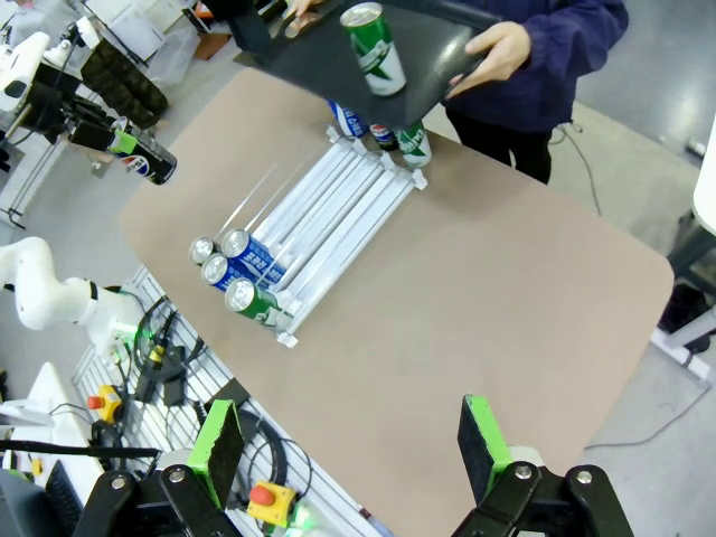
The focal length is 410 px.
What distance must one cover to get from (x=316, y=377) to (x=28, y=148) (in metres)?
4.322

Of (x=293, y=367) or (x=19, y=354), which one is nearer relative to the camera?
(x=293, y=367)

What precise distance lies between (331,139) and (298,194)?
13.7 centimetres

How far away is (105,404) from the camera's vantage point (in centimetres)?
90.2

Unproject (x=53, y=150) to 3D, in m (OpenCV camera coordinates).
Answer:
(-3.236, -1.365, 3.294)

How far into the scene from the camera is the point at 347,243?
0.716 metres

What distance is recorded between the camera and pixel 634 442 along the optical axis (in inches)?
44.99

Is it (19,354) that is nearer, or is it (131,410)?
(131,410)

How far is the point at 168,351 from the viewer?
3.124ft

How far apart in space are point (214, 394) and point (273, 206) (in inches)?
17.70

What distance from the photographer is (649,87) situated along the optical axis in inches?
61.30

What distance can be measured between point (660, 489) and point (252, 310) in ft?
4.949

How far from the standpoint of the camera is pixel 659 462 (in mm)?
1082

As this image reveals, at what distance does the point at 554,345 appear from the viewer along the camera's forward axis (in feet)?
1.819

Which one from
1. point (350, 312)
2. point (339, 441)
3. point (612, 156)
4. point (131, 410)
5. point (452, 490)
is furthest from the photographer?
point (612, 156)

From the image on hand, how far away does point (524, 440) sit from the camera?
0.522m

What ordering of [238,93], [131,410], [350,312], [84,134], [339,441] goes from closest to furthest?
[84,134] → [339,441] → [350,312] → [131,410] → [238,93]

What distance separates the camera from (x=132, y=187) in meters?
2.584

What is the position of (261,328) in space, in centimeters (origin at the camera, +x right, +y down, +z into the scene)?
(-17.9, 8.9, 72.5)

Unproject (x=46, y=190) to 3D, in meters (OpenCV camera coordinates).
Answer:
(-3.213, -0.912, 3.246)

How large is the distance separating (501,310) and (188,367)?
722 millimetres

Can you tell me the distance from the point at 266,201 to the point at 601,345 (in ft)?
2.225

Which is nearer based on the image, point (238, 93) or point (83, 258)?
point (238, 93)
